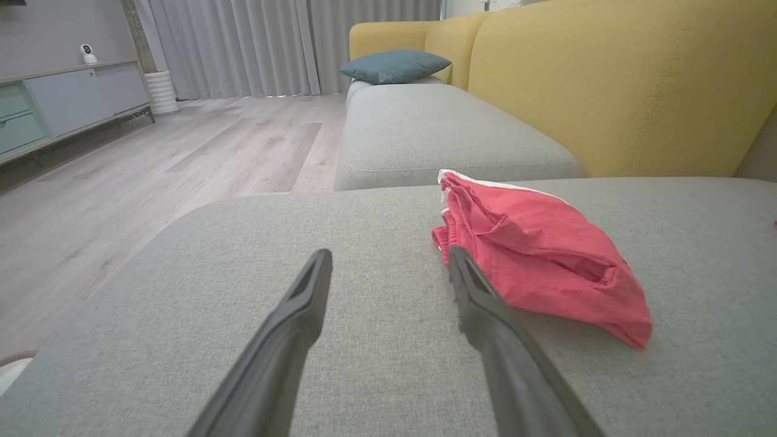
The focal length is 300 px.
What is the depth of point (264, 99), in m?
3.302
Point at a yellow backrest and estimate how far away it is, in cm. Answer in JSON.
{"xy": [638, 77], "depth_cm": 55.1}
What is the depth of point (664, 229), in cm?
32.4
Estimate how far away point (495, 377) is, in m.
0.069
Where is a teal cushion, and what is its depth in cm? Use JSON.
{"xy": [397, 65], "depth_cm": 155.6}
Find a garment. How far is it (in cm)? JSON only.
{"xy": [554, 266], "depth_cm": 20.6}
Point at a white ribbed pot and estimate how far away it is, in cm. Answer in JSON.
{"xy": [160, 79], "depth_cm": 262.3}
